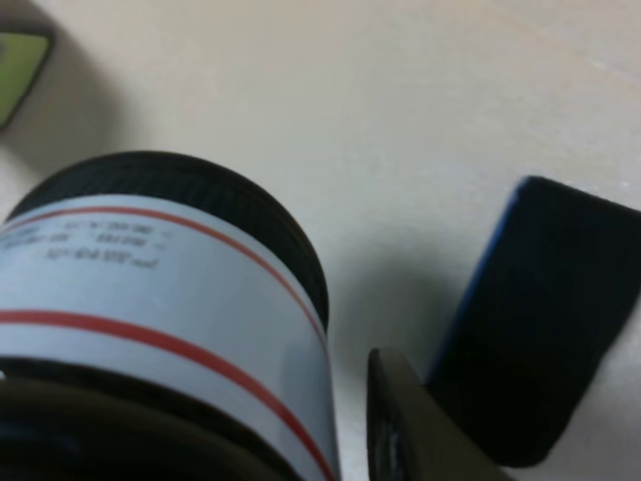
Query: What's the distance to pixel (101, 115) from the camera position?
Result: about 26.9 centimeters
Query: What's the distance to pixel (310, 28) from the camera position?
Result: about 24.5 centimeters
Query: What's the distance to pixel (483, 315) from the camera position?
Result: about 24.3 centimeters
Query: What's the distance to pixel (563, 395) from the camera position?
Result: about 24.5 centimeters
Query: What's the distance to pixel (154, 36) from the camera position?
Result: about 25.7 centimeters
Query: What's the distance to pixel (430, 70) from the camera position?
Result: about 24.0 centimeters
